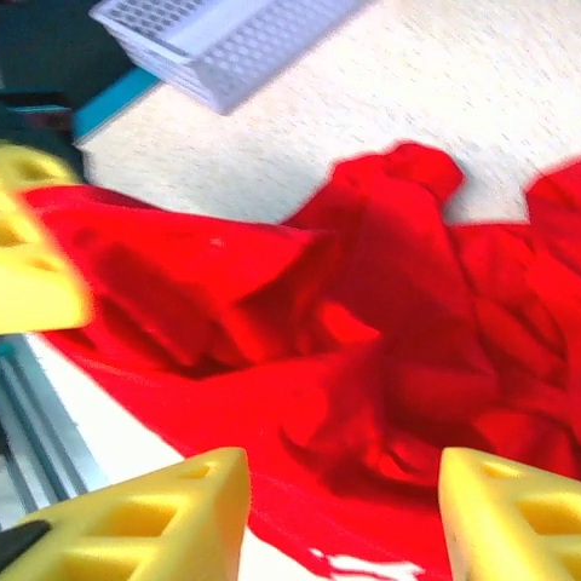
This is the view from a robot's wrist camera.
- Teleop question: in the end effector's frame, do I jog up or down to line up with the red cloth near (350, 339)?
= down
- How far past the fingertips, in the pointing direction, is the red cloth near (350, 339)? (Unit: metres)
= 0.114
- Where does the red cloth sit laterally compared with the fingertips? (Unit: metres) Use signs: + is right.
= 0.004
